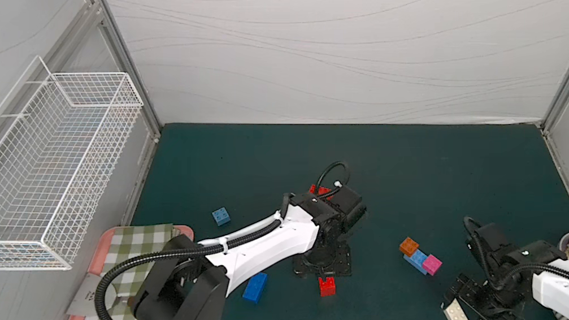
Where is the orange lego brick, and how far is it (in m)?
(408, 246), 0.943 m
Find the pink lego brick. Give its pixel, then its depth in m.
(431, 264), 0.920 m
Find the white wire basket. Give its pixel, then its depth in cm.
(14, 198), 67.8 cm
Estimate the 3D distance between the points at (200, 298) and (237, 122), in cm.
90.0
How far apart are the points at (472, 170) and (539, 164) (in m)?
0.205
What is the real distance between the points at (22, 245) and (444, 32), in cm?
96.3
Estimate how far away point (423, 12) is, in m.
0.992
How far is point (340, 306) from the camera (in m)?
0.883
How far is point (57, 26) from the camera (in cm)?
83.9
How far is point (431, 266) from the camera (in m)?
0.919
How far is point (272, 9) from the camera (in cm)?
98.4
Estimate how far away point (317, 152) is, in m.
1.151
